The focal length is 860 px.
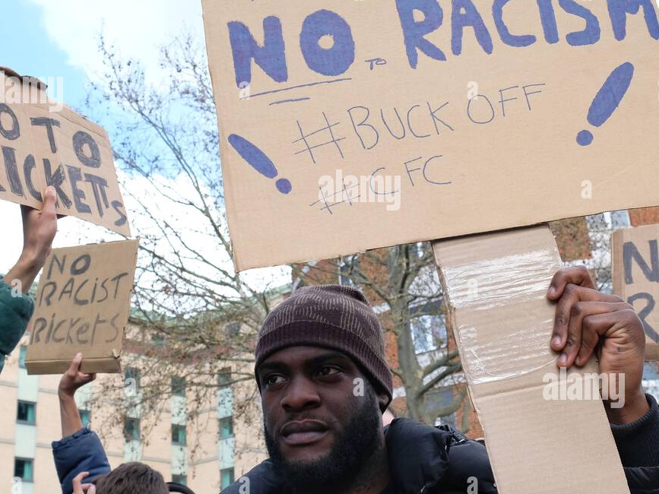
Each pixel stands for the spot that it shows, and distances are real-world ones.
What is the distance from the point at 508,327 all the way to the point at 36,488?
39669mm

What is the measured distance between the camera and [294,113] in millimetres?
1756

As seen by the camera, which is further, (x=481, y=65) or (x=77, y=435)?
(x=77, y=435)

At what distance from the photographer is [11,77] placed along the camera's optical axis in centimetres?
272

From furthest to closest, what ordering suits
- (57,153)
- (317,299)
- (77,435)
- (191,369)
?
1. (191,369)
2. (77,435)
3. (57,153)
4. (317,299)

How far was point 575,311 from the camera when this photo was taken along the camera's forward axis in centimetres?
157

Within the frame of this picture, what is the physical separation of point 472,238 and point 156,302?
40.0 ft

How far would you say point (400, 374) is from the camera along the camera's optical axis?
13.6 m

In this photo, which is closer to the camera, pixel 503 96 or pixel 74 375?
pixel 503 96

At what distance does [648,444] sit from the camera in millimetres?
1585

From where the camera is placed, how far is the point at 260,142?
174cm

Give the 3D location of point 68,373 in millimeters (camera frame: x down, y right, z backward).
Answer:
(526, -1083, -3617)

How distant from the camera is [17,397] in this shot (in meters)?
37.7

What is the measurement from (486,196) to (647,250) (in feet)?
8.43

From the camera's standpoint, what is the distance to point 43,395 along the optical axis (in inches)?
1533

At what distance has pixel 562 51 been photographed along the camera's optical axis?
5.87 ft

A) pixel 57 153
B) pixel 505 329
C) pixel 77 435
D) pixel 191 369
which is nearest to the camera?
pixel 505 329

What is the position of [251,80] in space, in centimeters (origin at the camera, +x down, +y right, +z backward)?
(-34, -16, -178)

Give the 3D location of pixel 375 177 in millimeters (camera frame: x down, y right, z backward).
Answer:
(-141, 94, -1727)

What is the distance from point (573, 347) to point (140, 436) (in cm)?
1333

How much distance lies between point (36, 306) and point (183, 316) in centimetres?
959

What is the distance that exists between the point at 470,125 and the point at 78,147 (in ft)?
5.12

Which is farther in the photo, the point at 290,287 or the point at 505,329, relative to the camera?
the point at 290,287
